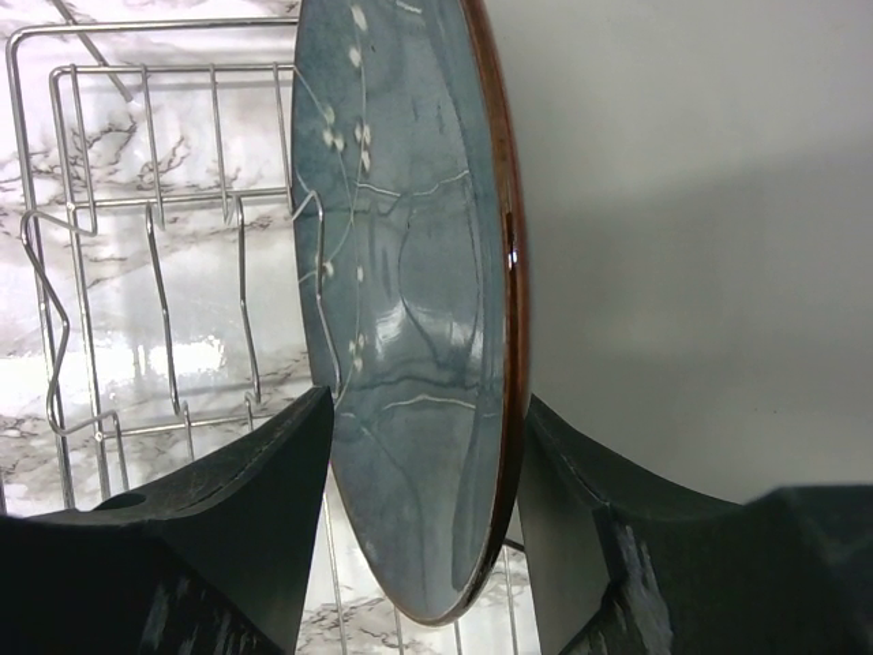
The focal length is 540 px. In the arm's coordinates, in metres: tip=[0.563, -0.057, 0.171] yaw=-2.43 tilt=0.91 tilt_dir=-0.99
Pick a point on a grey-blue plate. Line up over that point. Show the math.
Grey-blue plate: at (392, 51)
Where the gripper would land: (415, 398)
Gap right in the image ≈ -0.006 m
Gap up in the image ≈ 0.097 m
Image right, in the arm's axes = (cos(yaw), sin(yaw)) = (cos(-2.43), sin(-2.43)) = (-0.757, -0.653)
Image up, in the arm's axes = (-sin(yaw), cos(yaw)) = (0.653, -0.757)
Move = gap right * image right + gap up * image up = -0.006 * (-0.757, -0.653) + 0.097 * (0.653, -0.757) = (0.068, -0.070) m
New position = tip + move = (0.563, -0.057) + (0.068, -0.070) = (0.631, -0.127) m
Distance to move = sqrt(0.068^2 + (-0.070)^2) = 0.098 m
Lined up before the move (within 0.02 m)? 0.098 >= 0.02, so no
